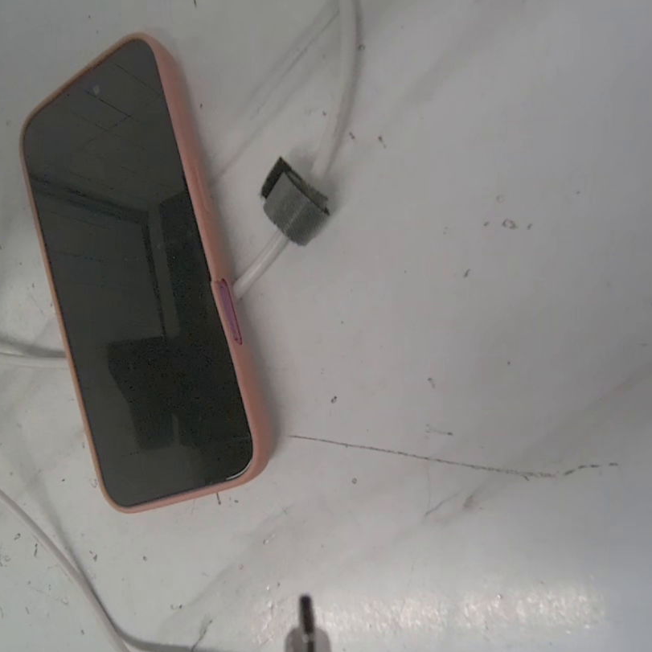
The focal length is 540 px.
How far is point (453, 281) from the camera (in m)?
0.161
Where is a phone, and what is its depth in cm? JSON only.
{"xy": [169, 388], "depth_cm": 19.9}
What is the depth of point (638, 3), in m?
0.136
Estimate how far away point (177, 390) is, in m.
0.197
